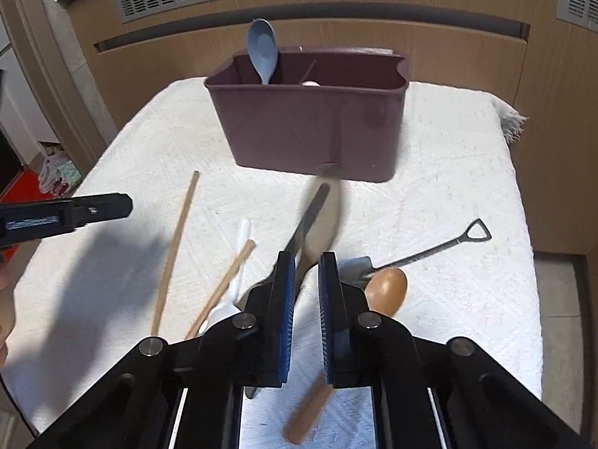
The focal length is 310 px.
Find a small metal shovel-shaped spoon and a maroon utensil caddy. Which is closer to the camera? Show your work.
Small metal shovel-shaped spoon: at (438, 247), depth: about 23.8 cm
Maroon utensil caddy: at (309, 127), depth: about 27.1 cm
Comparison: 23.8 < 27.1
Answer: small metal shovel-shaped spoon
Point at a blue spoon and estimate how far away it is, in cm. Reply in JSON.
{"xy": [262, 48], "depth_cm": 30.4}
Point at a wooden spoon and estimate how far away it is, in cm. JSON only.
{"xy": [386, 286], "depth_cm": 20.3}
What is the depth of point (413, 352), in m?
0.061
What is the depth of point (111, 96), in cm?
66.6
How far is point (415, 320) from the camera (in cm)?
19.7
